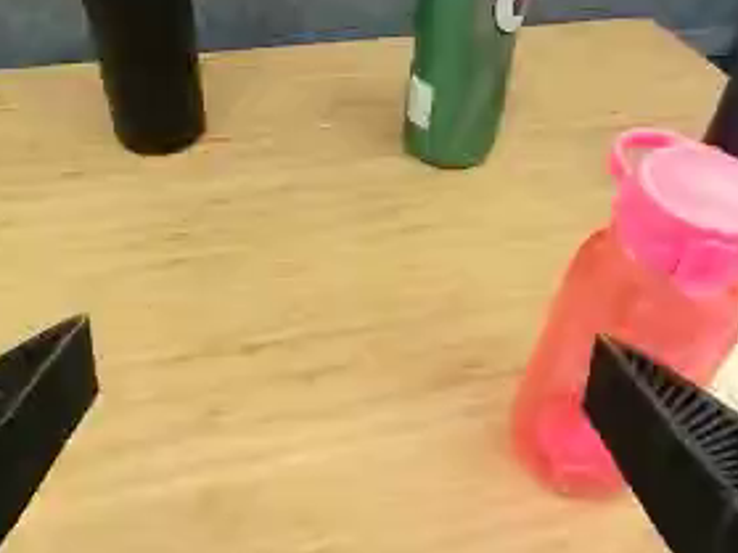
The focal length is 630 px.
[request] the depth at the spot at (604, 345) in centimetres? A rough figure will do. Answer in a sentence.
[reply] Its depth is about 18 cm.
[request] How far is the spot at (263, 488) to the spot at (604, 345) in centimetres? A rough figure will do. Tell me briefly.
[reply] Best guess: 19 cm.
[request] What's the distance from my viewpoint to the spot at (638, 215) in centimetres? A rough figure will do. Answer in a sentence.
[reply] The depth is 22 cm.
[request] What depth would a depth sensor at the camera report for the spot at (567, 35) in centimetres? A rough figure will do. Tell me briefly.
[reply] Roughly 66 cm.
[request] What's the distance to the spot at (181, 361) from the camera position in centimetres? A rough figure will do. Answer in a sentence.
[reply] I'd say 36 cm.
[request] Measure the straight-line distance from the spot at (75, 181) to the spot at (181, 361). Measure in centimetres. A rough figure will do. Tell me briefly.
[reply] About 19 cm apart.
